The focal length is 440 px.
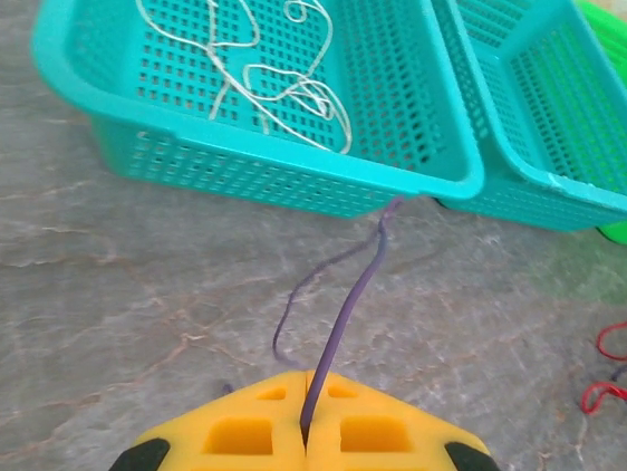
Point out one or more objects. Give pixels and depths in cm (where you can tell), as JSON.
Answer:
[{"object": "dark cable", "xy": [349, 300]}, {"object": "counter", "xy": [84, 298], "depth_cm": 24.2}]

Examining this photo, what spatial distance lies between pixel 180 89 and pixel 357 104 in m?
0.157

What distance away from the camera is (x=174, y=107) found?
324 millimetres

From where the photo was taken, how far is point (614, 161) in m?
0.483

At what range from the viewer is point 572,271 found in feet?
1.578

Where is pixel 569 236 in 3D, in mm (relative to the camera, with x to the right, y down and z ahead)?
(294, 1, 510)

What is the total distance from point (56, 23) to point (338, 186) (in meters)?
0.173

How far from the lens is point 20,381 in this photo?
0.212 m

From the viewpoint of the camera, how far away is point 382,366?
0.314 meters

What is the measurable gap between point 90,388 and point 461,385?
0.260m

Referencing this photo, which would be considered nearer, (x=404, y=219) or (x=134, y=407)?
(x=134, y=407)

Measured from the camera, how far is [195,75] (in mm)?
348

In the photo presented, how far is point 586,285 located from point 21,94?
54.8cm

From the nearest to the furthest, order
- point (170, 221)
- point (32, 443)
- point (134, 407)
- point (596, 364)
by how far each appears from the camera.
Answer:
point (32, 443) → point (134, 407) → point (170, 221) → point (596, 364)

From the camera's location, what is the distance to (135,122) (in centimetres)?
18.8

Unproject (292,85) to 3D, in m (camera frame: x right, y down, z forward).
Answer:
(-0.019, -0.134, 0.388)

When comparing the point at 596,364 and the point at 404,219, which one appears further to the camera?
the point at 596,364

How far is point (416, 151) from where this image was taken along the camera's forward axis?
32.9 cm
